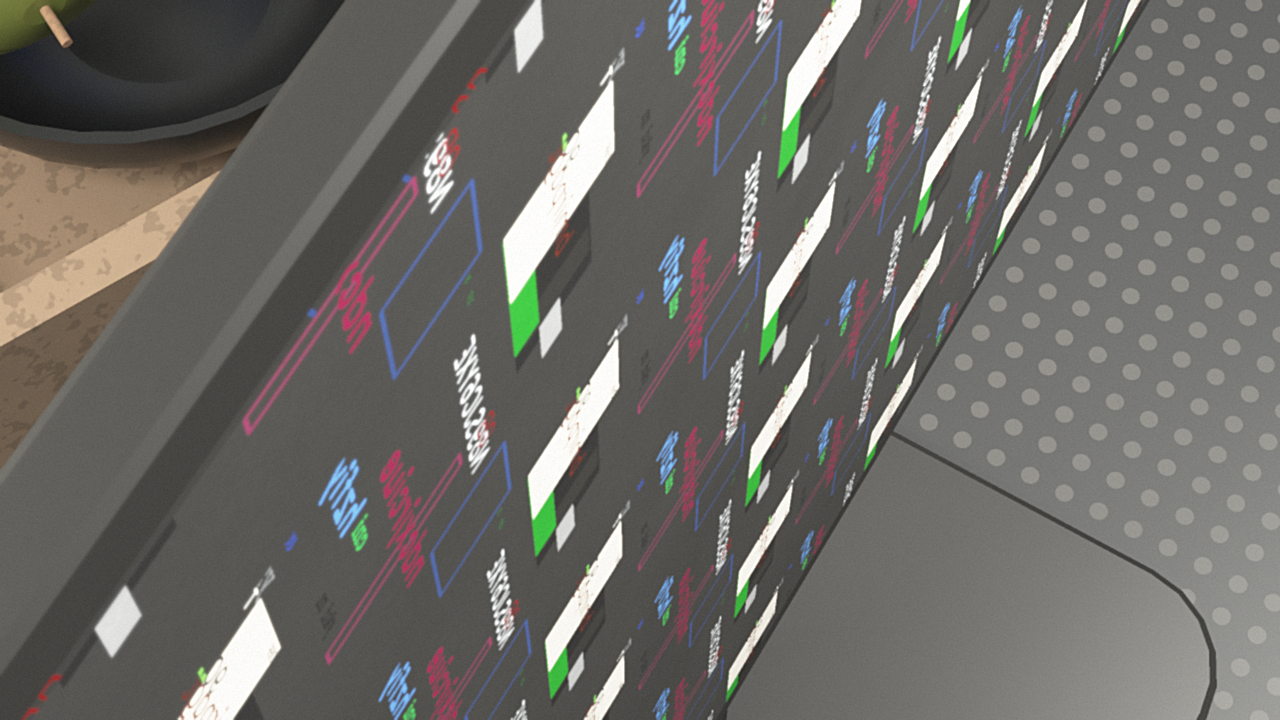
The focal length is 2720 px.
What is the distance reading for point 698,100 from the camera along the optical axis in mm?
255

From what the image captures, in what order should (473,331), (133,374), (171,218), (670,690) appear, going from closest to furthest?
(133,374)
(473,331)
(670,690)
(171,218)

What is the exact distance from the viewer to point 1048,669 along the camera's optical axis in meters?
0.61

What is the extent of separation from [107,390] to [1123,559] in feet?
1.53

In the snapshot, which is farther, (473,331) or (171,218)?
(171,218)

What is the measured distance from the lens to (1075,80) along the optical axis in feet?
1.68

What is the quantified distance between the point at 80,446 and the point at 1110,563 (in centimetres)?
46.8

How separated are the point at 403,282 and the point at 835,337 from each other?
0.20 meters

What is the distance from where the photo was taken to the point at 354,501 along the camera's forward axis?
0.22m

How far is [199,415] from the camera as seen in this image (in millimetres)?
177

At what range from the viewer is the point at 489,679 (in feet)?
0.97

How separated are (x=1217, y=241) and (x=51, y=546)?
0.52 meters

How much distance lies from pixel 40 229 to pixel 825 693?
221 millimetres

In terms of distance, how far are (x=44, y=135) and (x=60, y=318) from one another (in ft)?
0.18

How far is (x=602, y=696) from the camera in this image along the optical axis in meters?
0.37

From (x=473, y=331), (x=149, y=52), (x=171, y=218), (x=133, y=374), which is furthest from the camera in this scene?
(x=149, y=52)

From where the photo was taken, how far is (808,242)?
34.2cm

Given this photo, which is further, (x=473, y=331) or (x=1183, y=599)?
(x=1183, y=599)

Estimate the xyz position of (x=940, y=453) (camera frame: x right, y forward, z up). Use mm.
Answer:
(71, 638, -22)

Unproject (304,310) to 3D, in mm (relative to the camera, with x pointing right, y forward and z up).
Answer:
(-23, 185, 3)

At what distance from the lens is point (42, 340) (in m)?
0.57

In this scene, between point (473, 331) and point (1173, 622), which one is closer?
point (473, 331)

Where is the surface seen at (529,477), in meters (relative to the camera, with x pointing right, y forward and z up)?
(-0.011, 0.267, -0.012)
